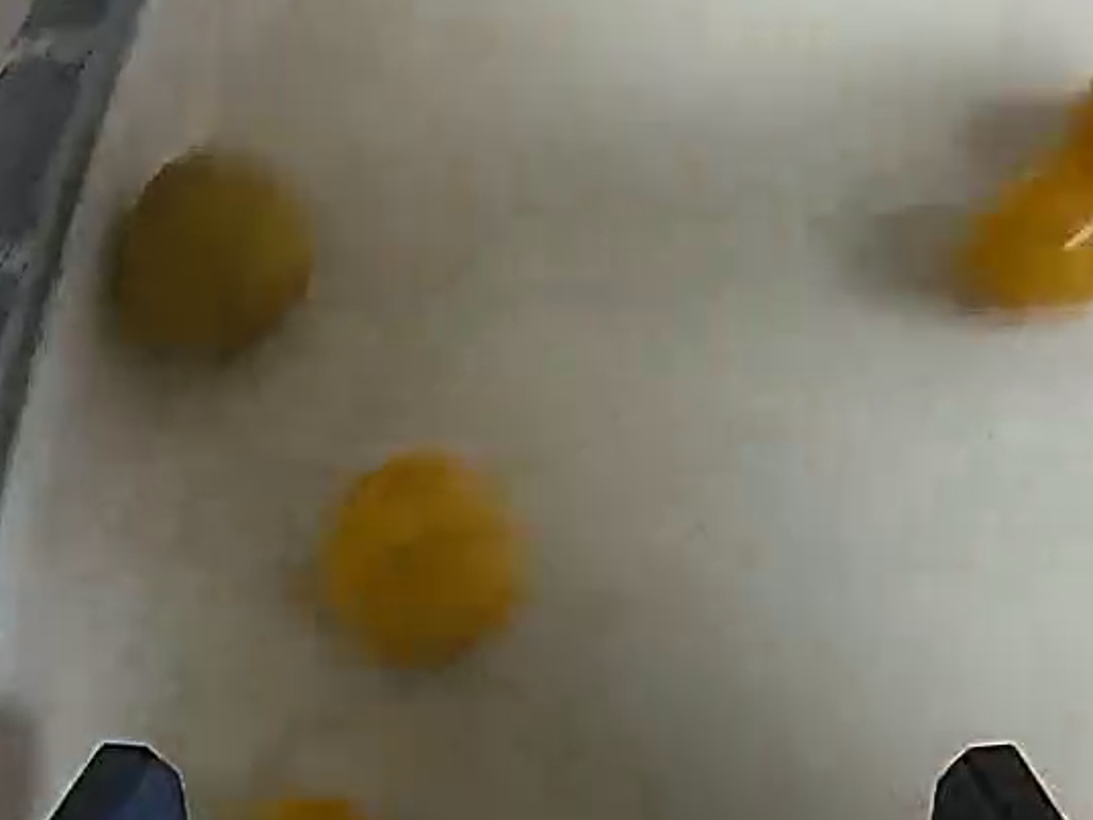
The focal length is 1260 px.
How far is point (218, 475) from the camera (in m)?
0.170
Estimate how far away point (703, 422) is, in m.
0.165
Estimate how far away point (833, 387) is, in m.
0.164
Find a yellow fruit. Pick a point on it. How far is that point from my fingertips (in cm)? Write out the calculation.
Where the fingertips would meet: pixel (553, 757), depth ≈ 13.1 cm
Yellow fruit: pixel (424, 552), depth ≈ 14.2 cm
Forward = object depth - fingertip depth = 14.2 - 13.1 = 1.1 cm
Right of the fingertips ≈ -1.5 cm
Down from the fingertips ≈ -2.1 cm
Straight-line distance = √(forward² + right² + down²) = √(1.1² + (-1.5)² + (-2.1)²) = 2.8 cm
